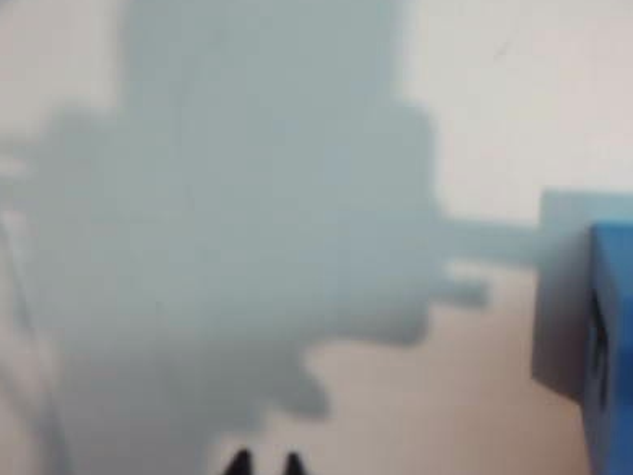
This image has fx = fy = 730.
[request] What distance separates the spot at pixel (49, 51) from the camera in millimeters?
[reply] 207 mm
[request] I'd like the distance from the camera to the spot at pixel (0, 172). Measure in millimeters.
[reply] 222 mm
[request] Depth to the spot at pixel (499, 430), please. Measure in millimeters.
[reply] 202 mm
[request] Compute the depth of the spot at pixel (357, 373) in camera coordinates. Measure in millimeters.
[reply] 208 mm
[request] Find the depth of the spot at pixel (348, 347). Measure in millimeters.
[reply] 207 mm
